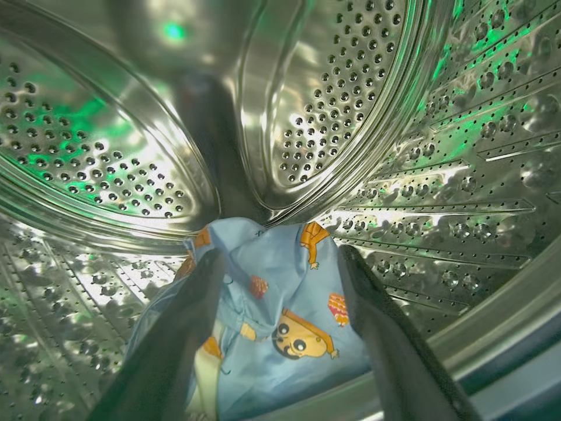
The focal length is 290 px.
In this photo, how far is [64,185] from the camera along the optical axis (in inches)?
13.26

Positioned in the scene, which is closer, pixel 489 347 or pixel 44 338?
pixel 489 347

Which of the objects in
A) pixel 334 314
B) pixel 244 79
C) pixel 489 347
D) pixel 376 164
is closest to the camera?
pixel 489 347

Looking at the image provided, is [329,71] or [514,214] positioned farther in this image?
[329,71]

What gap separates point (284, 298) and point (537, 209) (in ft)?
0.64

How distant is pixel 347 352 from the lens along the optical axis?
19.6cm

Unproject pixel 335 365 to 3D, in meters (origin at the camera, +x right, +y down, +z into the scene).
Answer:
(0.036, 0.102, 0.190)

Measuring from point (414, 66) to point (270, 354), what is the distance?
32.4cm

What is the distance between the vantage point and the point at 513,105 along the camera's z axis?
221mm

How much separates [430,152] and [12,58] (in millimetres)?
411

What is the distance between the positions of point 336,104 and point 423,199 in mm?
147

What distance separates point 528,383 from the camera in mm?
111

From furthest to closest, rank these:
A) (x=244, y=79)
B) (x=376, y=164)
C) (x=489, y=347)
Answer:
(x=376, y=164)
(x=244, y=79)
(x=489, y=347)

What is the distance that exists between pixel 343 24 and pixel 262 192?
21.3 cm

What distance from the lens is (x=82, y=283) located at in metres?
0.31

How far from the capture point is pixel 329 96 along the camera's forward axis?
12.92 inches

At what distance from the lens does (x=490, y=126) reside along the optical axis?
239 mm

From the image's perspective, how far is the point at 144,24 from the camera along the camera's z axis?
0.798ft

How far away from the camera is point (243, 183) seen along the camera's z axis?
369 millimetres

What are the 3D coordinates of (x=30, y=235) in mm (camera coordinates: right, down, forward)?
(-271, 28, 311)

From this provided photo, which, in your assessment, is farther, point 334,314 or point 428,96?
point 428,96

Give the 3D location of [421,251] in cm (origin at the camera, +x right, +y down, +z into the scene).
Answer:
(13.4, 3.9, 27.1)

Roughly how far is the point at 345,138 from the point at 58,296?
35.7 centimetres
